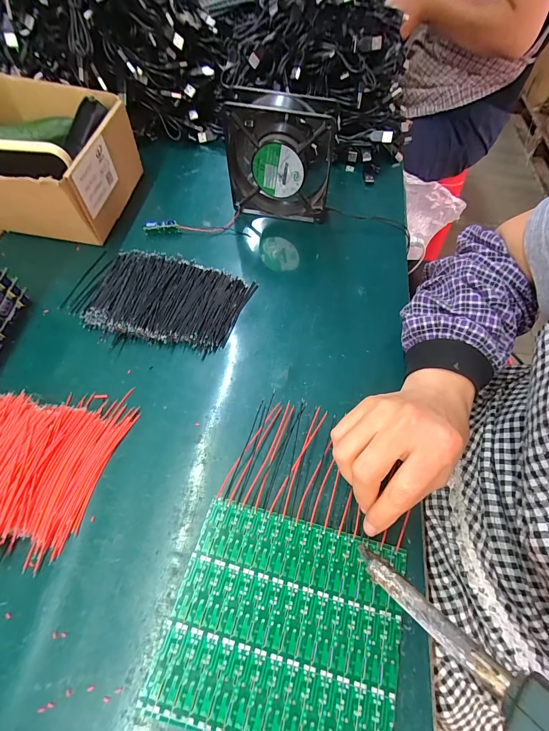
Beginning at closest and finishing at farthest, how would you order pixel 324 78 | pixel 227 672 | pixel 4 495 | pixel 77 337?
pixel 227 672 → pixel 4 495 → pixel 77 337 → pixel 324 78

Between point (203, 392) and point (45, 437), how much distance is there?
12.9 cm

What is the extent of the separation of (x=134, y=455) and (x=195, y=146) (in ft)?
1.526

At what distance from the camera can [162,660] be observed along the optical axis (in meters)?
0.198

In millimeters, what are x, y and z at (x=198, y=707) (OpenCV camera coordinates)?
(-45, 206, 186)

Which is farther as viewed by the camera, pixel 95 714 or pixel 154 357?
pixel 154 357

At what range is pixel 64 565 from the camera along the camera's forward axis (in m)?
0.240

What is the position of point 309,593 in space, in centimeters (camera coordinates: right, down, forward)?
(2.5, 15.9, 21.3)

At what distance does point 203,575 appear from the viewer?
0.222 metres

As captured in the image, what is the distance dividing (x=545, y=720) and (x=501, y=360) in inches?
9.22

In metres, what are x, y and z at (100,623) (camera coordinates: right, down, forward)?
(-0.118, 0.178, 0.220)

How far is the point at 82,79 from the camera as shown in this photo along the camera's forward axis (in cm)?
43.9

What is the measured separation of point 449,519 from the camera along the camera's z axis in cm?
28.8

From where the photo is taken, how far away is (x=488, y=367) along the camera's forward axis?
0.273 m

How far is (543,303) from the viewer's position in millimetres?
280

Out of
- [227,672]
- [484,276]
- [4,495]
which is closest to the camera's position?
[227,672]

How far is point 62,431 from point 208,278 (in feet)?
0.677

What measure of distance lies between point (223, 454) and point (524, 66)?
109.8 cm

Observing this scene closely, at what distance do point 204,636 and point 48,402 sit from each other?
0.240 meters

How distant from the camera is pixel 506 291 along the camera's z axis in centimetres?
29.6

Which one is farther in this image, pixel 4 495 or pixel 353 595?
pixel 4 495

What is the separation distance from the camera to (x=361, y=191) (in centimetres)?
46.7
